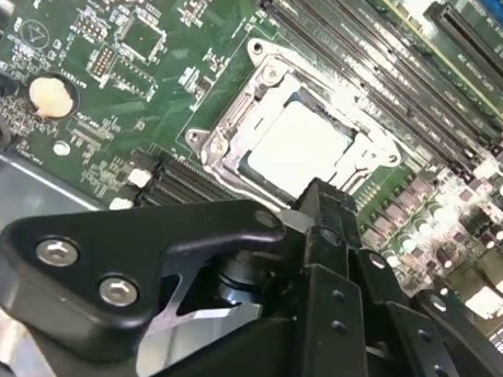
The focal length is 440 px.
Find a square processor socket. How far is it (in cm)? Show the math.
Pixel: (301, 147)
Endpoints: (276, 186), (324, 118)
Apparent span = √((324 - 276)² + (186 - 118)²) = 83 px
Actual span ≈ 4.5 cm
Distance from the camera = focal length · actual span / apparent span = 440 · 4.5 / 83 = 23.9 cm
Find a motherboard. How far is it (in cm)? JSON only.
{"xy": [445, 94], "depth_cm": 23.1}
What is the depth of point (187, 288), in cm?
10.1
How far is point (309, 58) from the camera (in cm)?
21.7
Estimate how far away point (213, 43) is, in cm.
21.1
